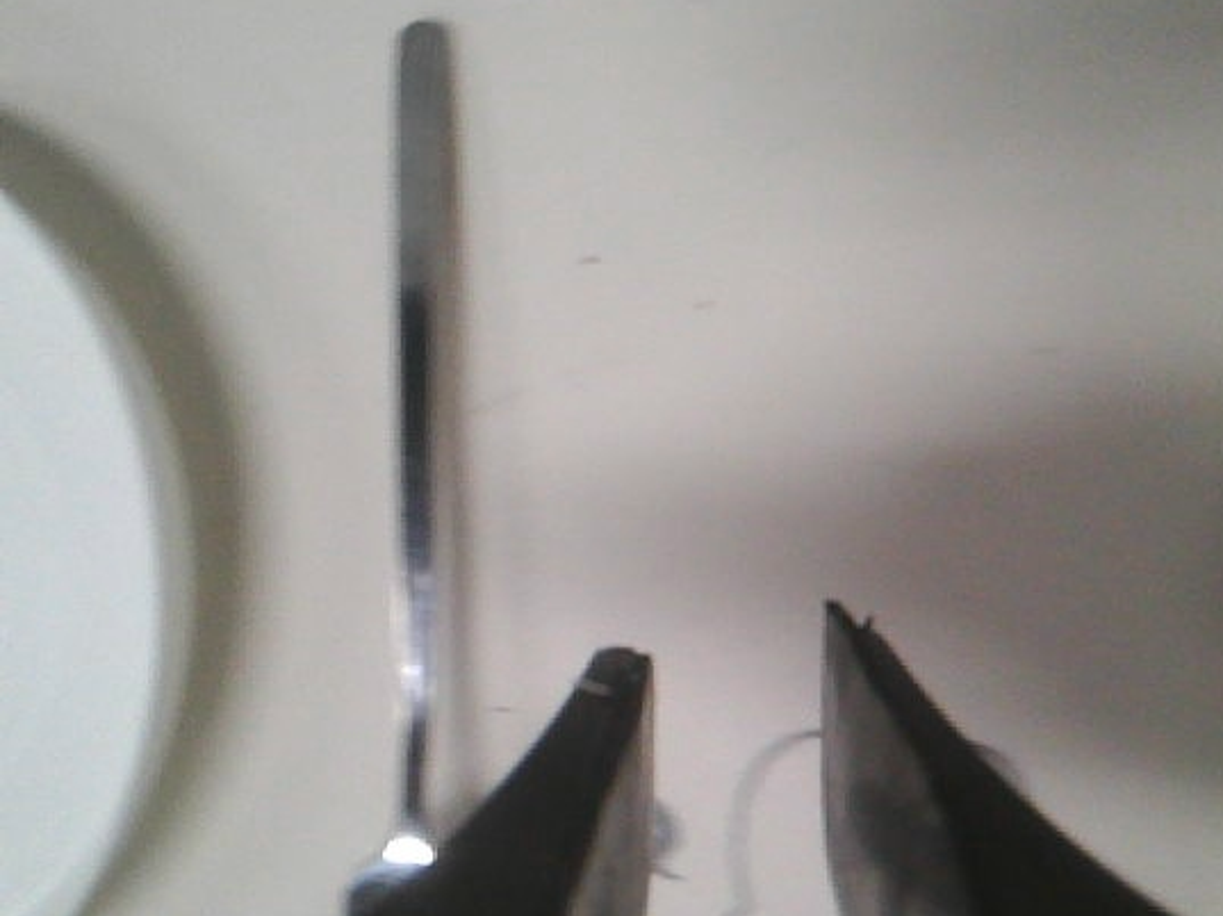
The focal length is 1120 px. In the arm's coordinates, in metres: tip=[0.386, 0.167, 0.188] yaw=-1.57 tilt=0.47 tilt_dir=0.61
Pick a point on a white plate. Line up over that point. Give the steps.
White plate: pixel (87, 491)
Where the gripper would land: (864, 623)
Error right in the picture ~ -0.137 m
Error up in the picture ~ 0.024 m
Picture right, in the arm's axes = (cos(yaw), sin(yaw)) = (cos(-1.57), sin(-1.57)) = (0.001, -1.000)
Picture up, in the arm's axes = (-sin(yaw), cos(yaw)) = (1.000, 0.001)
Move = error right * picture right + error up * picture up = -0.137 * (0.001, -1.000) + 0.024 * (1.000, 0.001) = (0.024, 0.137) m
Goal = tip + move = (0.386, 0.167) + (0.024, 0.137) = (0.410, 0.304) m
Distance to move = sqrt(0.024**2 + 0.137**2) = 0.139 m
Lined up before moving (within 0.02 m)? 0.139 >= 0.02, so no
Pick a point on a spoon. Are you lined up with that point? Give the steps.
Spoon: pixel (422, 92)
Where the gripper would land: (864, 623)
Error right in the picture ~ -0.074 m
Error up in the picture ~ 0.092 m
Picture right, in the arm's axes = (cos(yaw), sin(yaw)) = (cos(-1.57), sin(-1.57)) = (0.001, -1.000)
Picture up, in the arm's axes = (-sin(yaw), cos(yaw)) = (1.000, 0.001)
Move = error right * picture right + error up * picture up = -0.074 * (0.001, -1.000) + 0.092 * (1.000, 0.001) = (0.092, 0.074) m
Goal = tip + move = (0.386, 0.167) + (0.092, 0.074) = (0.478, 0.241) m
Distance to move = sqrt(0.092**2 + 0.074**2) = 0.118 m
Lined up (within 0.02 m)? 0.118 >= 0.02, so no
